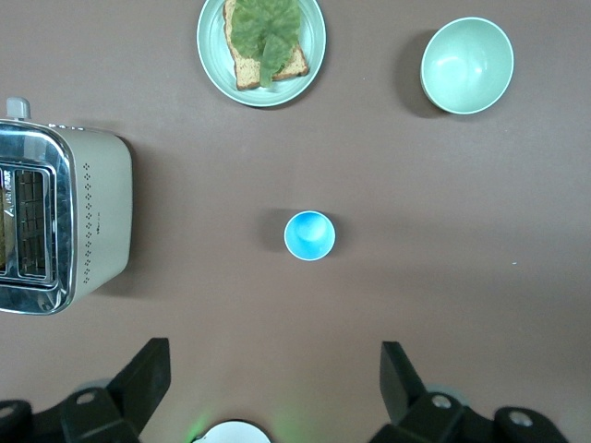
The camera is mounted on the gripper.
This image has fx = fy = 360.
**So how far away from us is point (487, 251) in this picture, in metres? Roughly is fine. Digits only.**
0.63

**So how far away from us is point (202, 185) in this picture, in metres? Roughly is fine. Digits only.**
0.62

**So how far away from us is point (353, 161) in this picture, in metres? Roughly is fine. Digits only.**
0.61

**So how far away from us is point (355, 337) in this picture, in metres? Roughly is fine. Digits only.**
0.67

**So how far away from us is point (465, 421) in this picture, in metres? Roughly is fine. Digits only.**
0.10

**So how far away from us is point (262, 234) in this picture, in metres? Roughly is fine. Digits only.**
0.63

